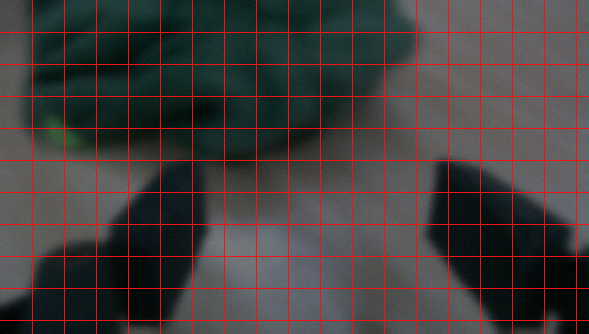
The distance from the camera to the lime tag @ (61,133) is 5.5 in.
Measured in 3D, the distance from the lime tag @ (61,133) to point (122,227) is 4.0 in.
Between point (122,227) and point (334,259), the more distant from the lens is point (334,259).
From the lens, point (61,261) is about 2.4 in away.
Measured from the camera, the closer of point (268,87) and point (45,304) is point (45,304).
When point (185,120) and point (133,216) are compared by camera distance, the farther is point (185,120).
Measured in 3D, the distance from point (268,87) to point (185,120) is 1.4 in.
